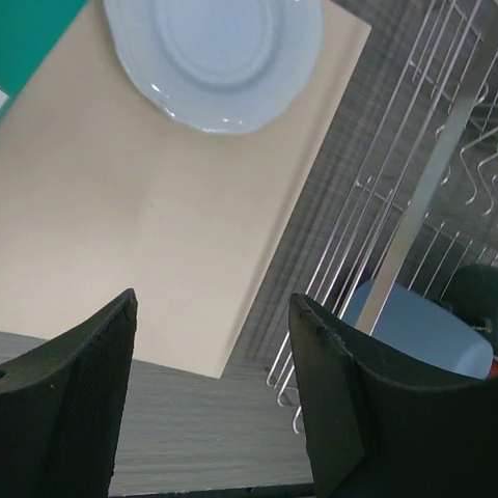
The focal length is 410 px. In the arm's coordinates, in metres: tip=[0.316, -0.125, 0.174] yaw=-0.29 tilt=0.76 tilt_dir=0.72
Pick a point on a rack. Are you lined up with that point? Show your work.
Rack: at (466, 217)
Going straight down, the gripper lands at: (117, 227)
Gap right in the image ≈ 0.399 m
Gap up in the image ≈ -0.023 m (as if seen from straight overhead; perspective puts the point's pixel above the landing spot)
Image right, in the arm's axes = (cos(yaw), sin(yaw)) = (cos(-0.29), sin(-0.29)) = (0.958, -0.286)
Image up, in the arm's axes = (-sin(yaw), cos(yaw)) = (0.286, 0.958)
Move = gap right * image right + gap up * image up = 0.399 * (0.958, -0.286) + (-0.023) * (0.286, 0.958) = (0.376, -0.136) m
Target = tip + move = (0.316, -0.125) + (0.376, -0.136) = (0.692, -0.261) m
Distance to move = sqrt(0.376^2 + (-0.136)^2) = 0.400 m
Lined up (within 0.02 m)? 0.400 >= 0.02, so no
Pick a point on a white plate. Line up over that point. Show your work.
White plate: at (223, 64)
Going straight down, the gripper lands at: (117, 227)
Gap right in the image ≈ 0.076 m
Gap up in the image ≈ 0.108 m
Image right, in the arm's axes = (cos(yaw), sin(yaw)) = (cos(-0.29), sin(-0.29)) = (0.958, -0.286)
Image up, in the arm's axes = (-sin(yaw), cos(yaw)) = (0.286, 0.958)
Move = gap right * image right + gap up * image up = 0.076 * (0.958, -0.286) + 0.108 * (0.286, 0.958) = (0.104, 0.082) m
Target = tip + move = (0.316, -0.125) + (0.104, 0.082) = (0.420, -0.043) m
Distance to move = sqrt(0.104^2 + 0.082^2) = 0.132 m
Lined up already (within 0.02 m)? 0.132 >= 0.02, so no
